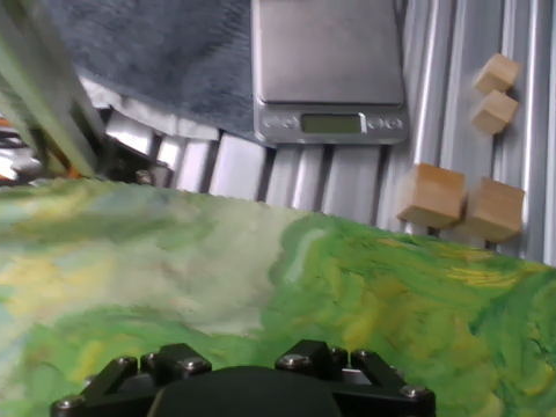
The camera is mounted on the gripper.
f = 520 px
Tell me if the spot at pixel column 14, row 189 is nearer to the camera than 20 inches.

Yep

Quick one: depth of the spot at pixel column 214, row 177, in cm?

36.1 centimetres

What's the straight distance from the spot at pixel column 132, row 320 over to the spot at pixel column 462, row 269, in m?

0.221 metres

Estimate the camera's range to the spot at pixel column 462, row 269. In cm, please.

36.2 centimetres

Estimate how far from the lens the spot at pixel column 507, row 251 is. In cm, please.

37.2 centimetres

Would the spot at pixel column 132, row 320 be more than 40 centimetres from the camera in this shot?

Nope

